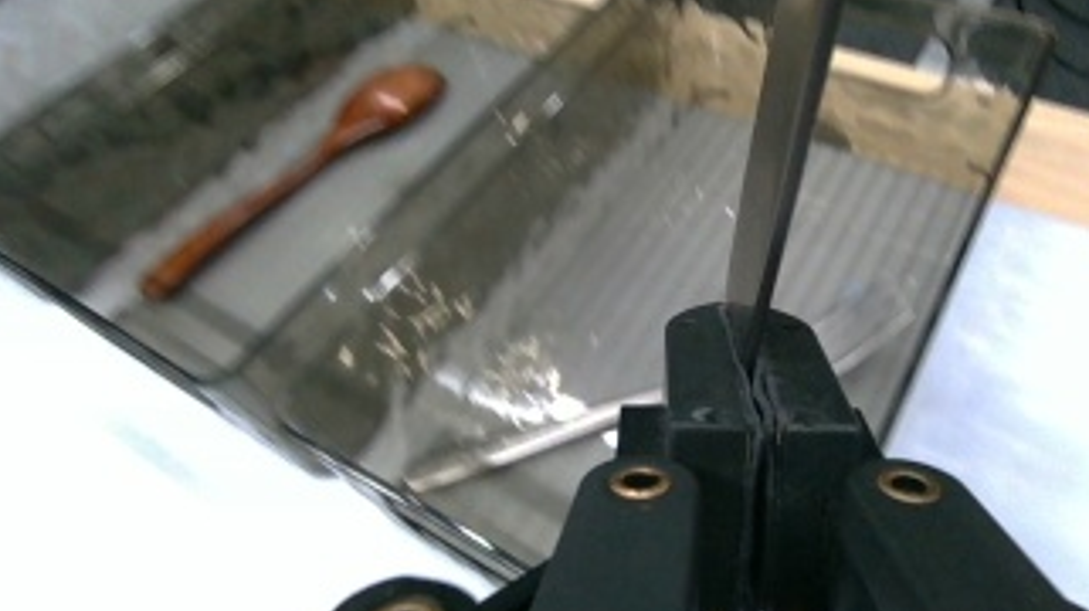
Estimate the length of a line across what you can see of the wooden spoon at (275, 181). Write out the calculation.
Actual span ≈ 17.0 cm
Endpoints: (147, 275), (433, 68)
Apparent span = √((433 − 147)² + (275 − 68)²) = 353 px
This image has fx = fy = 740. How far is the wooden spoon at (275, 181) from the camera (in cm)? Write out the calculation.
Distance from the camera = focal length × actual span / apparent span = 740 × 17.0 / 353 = 35.6 cm
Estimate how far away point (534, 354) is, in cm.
29.6
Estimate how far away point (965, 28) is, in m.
0.289
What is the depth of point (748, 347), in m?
0.093
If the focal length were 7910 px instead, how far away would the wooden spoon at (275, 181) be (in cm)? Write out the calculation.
Distance from the camera = focal length × actual span / apparent span = 7910 × 17.0 / 353 = 380.9 cm
